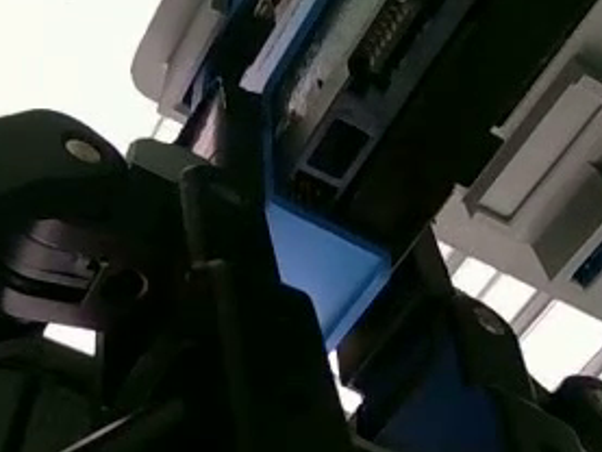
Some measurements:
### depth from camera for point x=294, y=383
0.086 metres or so.

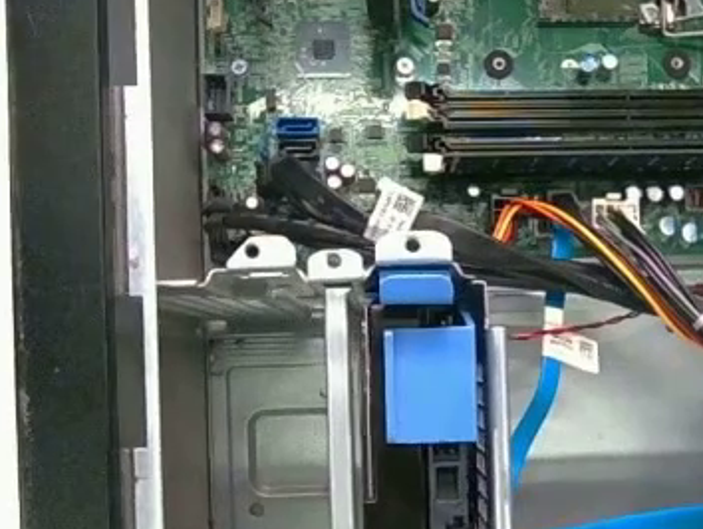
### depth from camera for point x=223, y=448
0.329 metres or so.

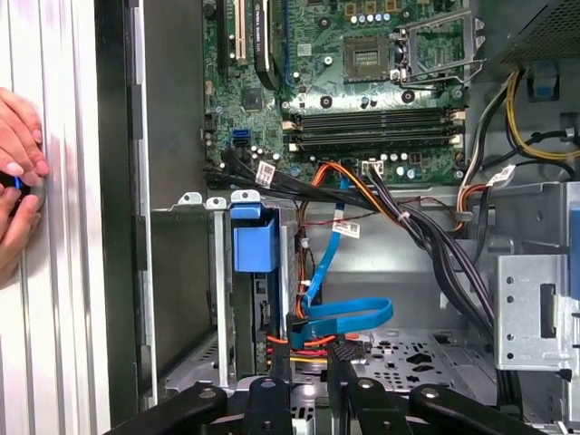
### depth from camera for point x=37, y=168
0.390 metres or so.

